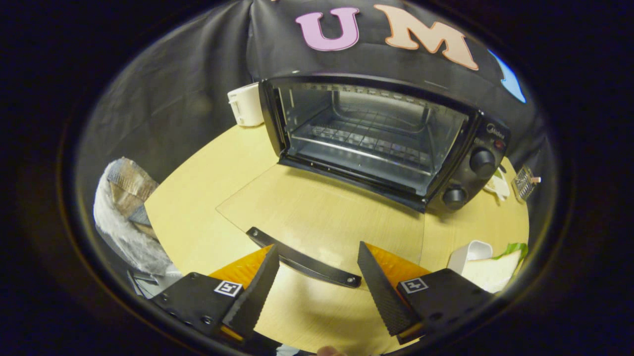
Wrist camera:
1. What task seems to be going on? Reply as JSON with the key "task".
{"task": "using a gripper near a toaster oven"}
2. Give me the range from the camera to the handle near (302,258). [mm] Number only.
177
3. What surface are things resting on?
A light wooden table
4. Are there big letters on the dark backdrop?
Yes, there are.
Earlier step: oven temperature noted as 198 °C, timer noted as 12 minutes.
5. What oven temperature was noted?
198 °C
